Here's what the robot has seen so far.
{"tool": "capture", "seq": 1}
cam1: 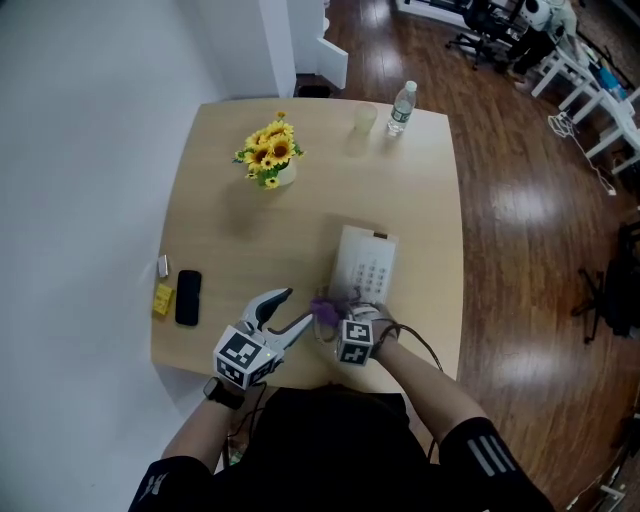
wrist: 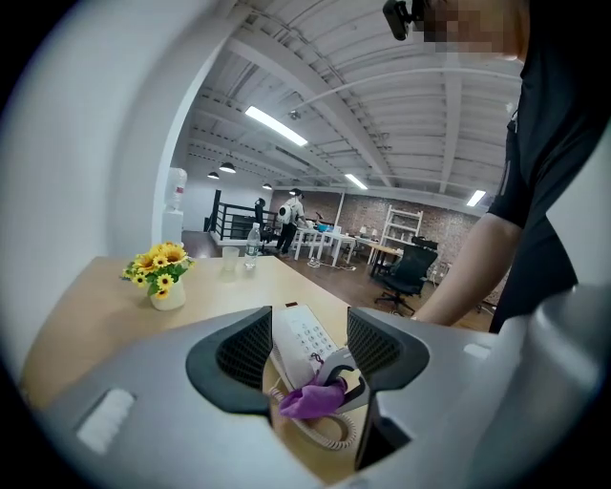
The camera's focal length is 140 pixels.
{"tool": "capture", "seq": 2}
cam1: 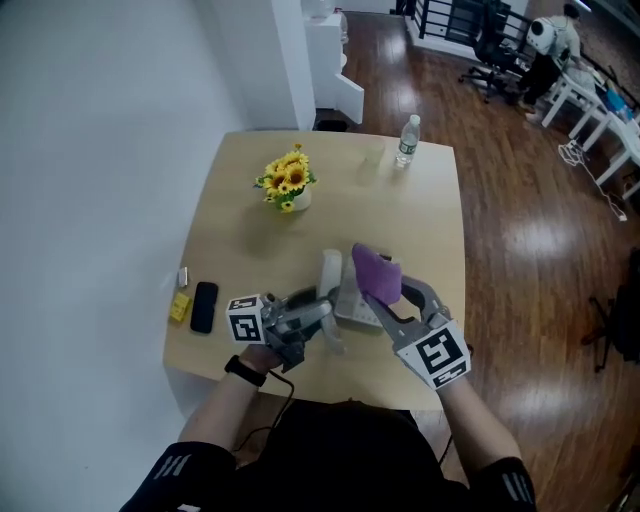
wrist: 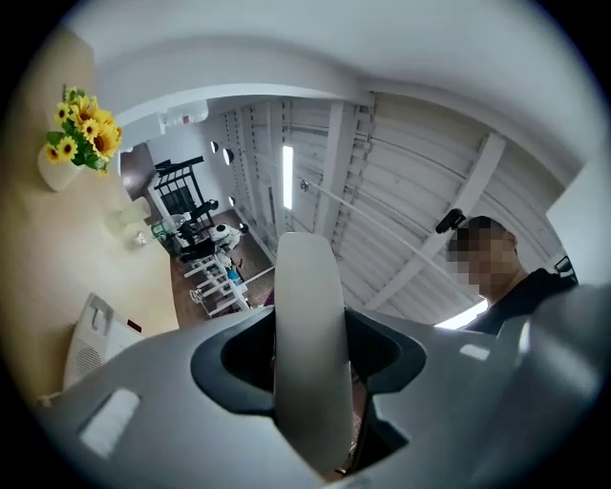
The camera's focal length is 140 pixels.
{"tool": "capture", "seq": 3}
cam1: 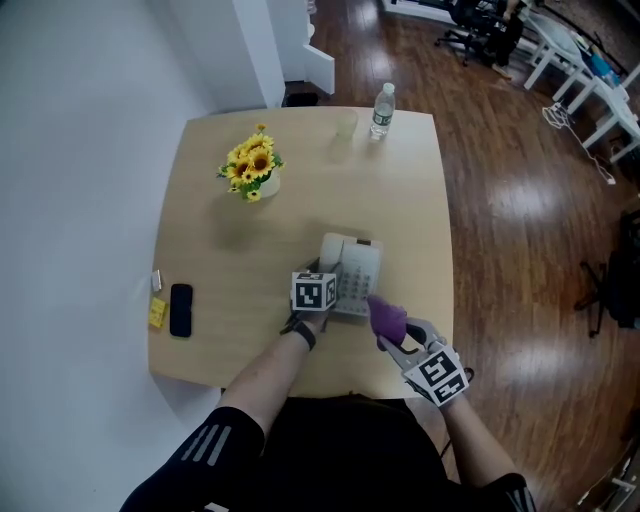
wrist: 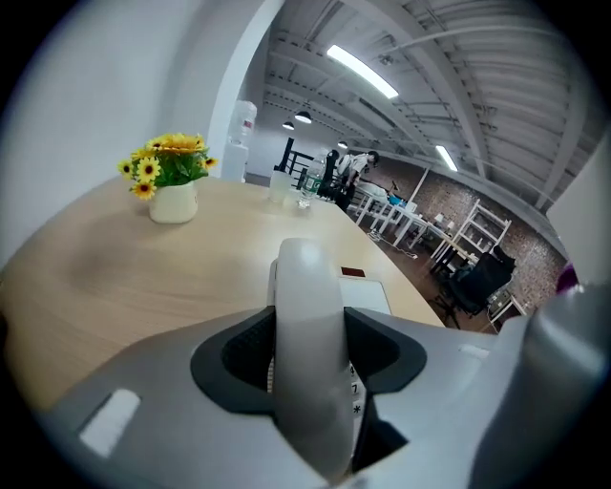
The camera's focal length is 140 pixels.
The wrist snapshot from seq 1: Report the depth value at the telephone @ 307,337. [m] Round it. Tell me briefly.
Estimated at 0.3 m.

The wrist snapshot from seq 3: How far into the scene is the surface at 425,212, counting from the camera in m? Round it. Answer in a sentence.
It's 3.7 m away.

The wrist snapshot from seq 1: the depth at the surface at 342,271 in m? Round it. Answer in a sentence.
Its depth is about 3.3 m.

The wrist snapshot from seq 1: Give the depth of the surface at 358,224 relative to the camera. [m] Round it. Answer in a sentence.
It's roughly 5.1 m from the lens.

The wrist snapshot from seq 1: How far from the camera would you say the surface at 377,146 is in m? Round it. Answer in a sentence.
The surface at 377,146 sits about 2.6 m away.

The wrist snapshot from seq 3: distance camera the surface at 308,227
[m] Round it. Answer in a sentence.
Its depth is about 0.4 m.

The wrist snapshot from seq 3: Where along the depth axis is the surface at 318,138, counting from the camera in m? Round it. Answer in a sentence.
It's 5.0 m away.

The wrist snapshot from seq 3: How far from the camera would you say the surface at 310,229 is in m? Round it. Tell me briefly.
Estimated at 0.4 m.

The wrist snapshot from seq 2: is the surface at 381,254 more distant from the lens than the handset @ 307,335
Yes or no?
yes

